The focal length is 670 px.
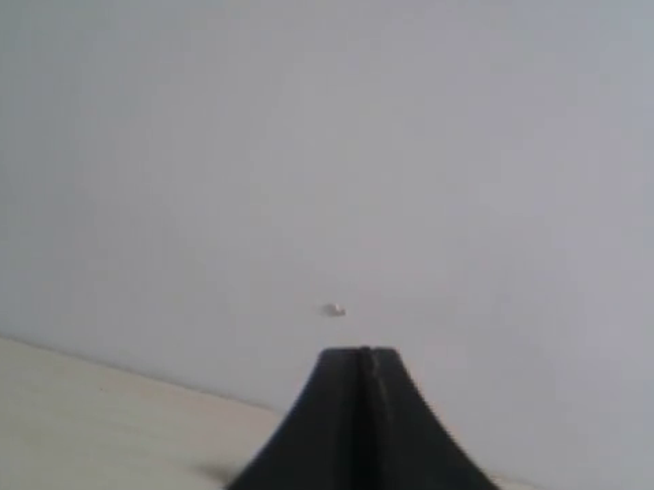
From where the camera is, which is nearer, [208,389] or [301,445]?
[301,445]

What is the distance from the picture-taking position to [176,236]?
0.67 metres

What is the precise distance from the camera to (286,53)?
2.050ft

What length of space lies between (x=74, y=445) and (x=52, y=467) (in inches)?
1.40

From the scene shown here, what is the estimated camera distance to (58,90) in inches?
24.31

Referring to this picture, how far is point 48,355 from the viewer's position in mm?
680

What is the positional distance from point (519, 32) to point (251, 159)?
0.942 feet

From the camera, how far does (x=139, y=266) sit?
2.224ft

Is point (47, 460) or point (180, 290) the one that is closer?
point (47, 460)

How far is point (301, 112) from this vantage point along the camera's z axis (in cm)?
64.4

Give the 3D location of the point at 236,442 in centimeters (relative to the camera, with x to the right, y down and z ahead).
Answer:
(-8.4, 18.5, 64.5)

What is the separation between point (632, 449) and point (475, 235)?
347mm

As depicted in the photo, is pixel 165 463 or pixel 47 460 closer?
pixel 47 460

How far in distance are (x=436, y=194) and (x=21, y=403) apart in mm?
422

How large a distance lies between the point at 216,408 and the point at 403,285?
22.9cm

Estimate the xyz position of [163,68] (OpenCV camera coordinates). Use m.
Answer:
(-0.150, -0.162, 0.620)

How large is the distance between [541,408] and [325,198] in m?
0.36

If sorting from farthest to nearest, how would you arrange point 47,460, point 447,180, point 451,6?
point 447,180 > point 451,6 > point 47,460

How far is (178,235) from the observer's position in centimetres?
67.1

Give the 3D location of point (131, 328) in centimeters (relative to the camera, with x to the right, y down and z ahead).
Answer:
(-19.7, 8.4, 69.7)

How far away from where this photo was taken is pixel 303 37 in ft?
2.04

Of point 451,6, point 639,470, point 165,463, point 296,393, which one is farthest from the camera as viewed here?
point 639,470

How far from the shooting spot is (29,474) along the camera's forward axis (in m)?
0.50
